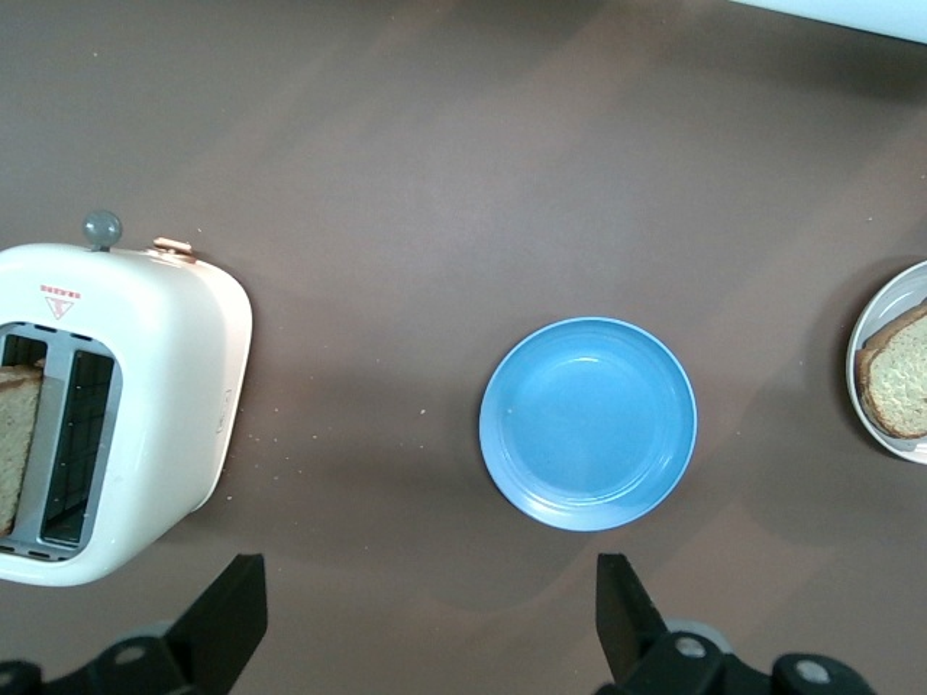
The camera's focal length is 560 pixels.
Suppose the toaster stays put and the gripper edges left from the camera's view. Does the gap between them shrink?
Yes
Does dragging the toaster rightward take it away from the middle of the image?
No
